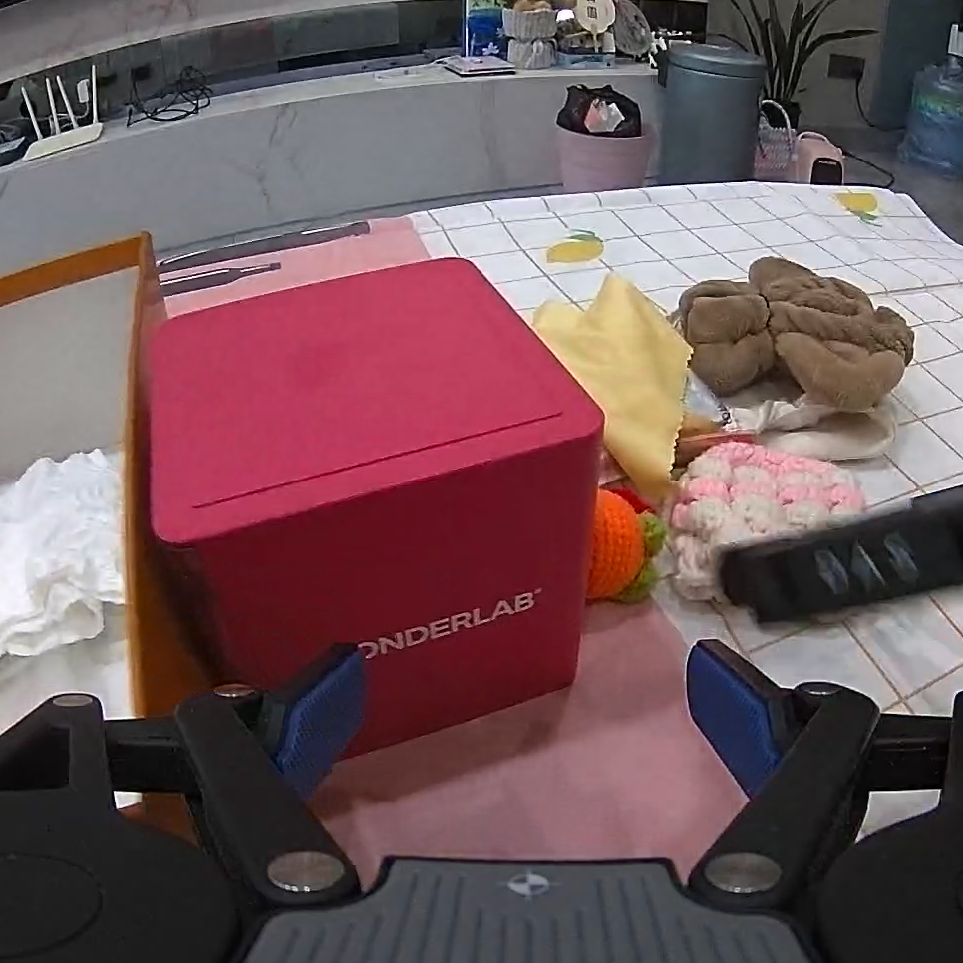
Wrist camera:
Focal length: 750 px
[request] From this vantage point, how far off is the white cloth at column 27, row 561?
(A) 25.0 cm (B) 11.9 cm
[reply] (A) 25.0 cm
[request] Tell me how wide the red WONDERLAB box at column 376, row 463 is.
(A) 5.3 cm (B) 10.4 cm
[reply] (B) 10.4 cm
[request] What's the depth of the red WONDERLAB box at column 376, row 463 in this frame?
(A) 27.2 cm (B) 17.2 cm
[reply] (B) 17.2 cm
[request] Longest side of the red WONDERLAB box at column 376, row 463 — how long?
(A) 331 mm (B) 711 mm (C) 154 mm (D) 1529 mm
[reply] (C) 154 mm
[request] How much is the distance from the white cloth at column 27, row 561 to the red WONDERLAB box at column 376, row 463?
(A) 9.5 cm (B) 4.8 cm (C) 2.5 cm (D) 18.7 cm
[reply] (D) 18.7 cm
